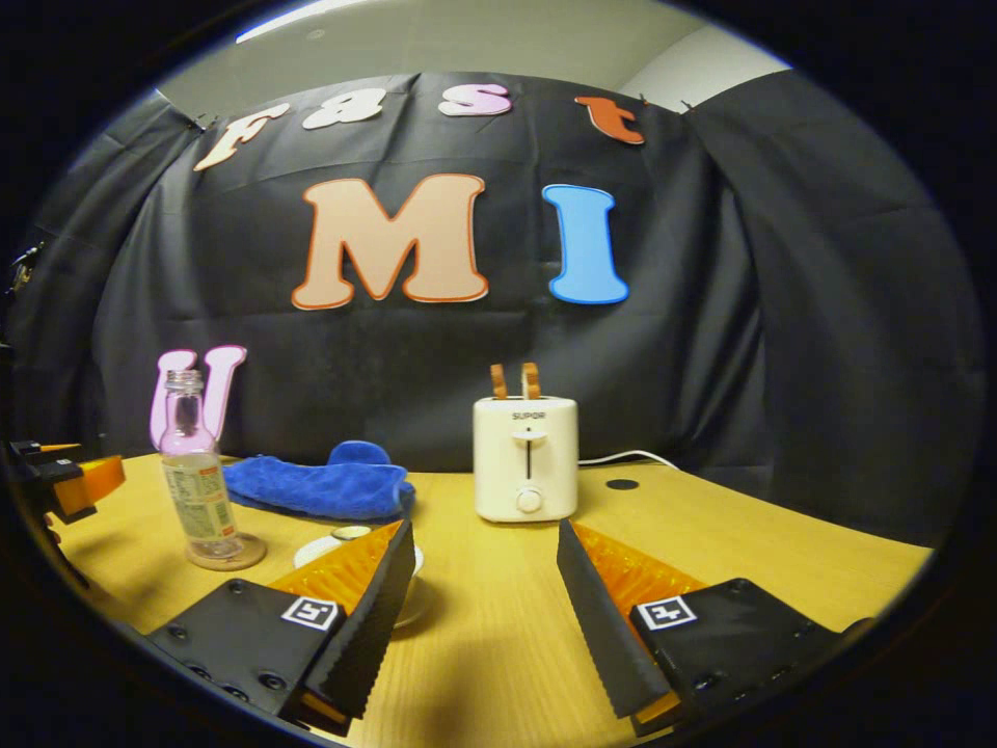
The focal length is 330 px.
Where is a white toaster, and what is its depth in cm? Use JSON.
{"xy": [526, 429], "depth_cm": 37.2}
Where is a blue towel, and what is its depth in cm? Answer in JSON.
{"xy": [354, 489], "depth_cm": 38.4}
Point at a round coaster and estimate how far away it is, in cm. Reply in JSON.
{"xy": [253, 546], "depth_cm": 23.9}
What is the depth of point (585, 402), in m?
0.62
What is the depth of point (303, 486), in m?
0.39
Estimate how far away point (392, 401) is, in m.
0.63
